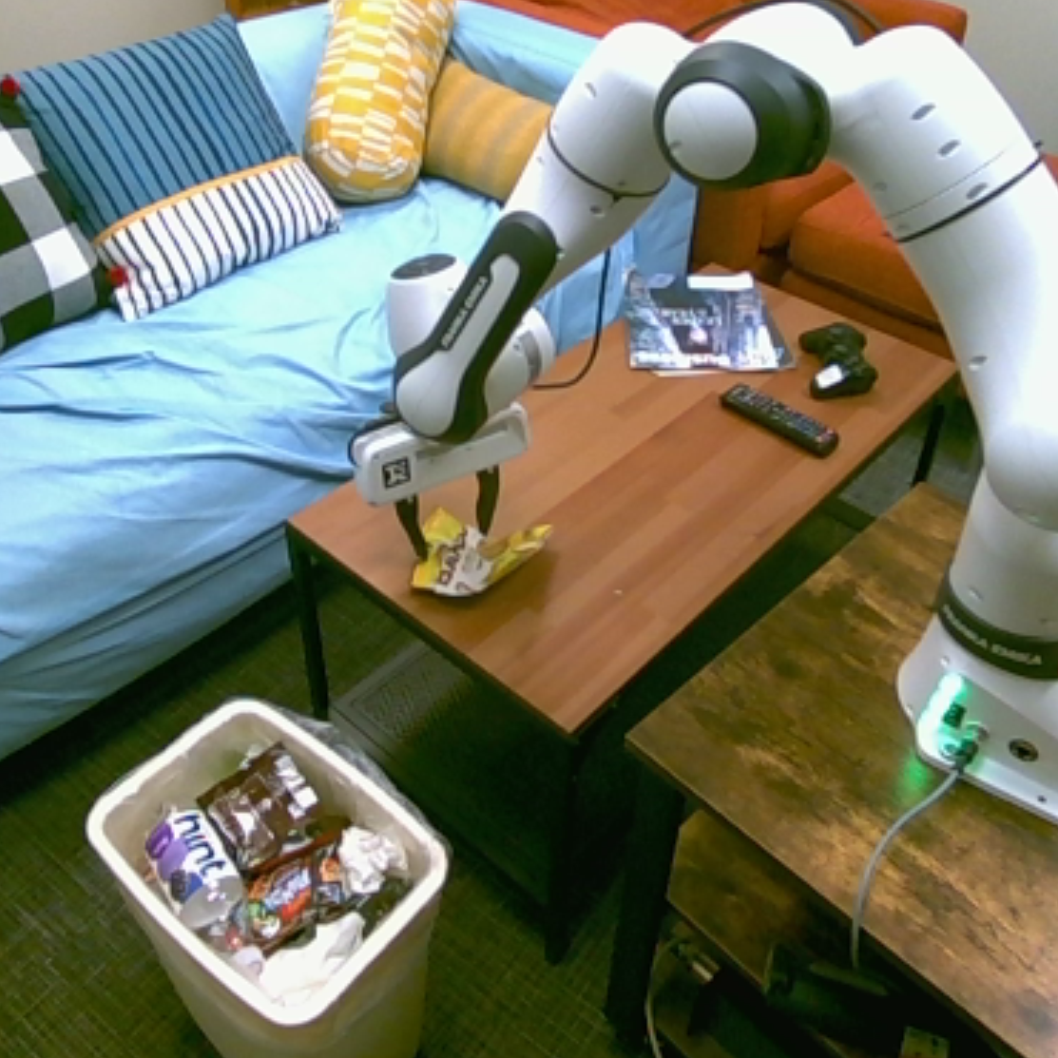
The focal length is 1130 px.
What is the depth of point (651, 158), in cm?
89.2
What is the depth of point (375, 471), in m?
1.181
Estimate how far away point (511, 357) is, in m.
1.061
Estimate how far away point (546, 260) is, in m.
0.931
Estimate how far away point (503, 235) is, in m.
0.940
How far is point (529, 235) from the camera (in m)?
0.928
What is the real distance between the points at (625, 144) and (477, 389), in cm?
25.7
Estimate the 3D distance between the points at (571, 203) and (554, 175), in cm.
2.7
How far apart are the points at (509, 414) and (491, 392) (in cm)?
20.7
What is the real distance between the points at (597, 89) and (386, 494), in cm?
51.2
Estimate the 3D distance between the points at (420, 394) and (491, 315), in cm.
11.1
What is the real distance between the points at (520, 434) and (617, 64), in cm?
49.8
